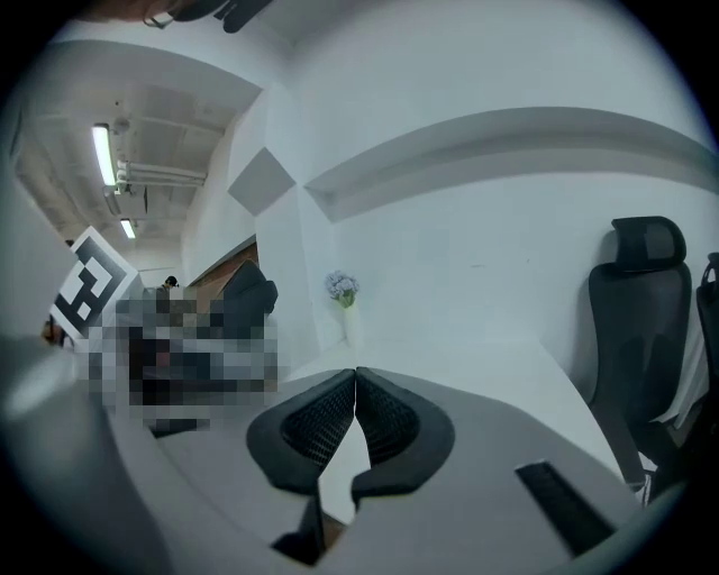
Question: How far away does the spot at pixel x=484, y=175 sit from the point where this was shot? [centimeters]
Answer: 44 cm.

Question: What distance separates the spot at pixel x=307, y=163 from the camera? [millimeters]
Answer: Around 628 mm.

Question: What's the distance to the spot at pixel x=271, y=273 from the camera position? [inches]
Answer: Roughly 31 in from the viewpoint.

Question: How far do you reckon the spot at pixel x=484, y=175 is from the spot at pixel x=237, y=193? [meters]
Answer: Approximately 1.11 m.

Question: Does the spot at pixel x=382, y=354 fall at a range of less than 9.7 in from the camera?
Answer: No.

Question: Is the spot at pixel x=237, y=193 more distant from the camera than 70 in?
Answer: No.

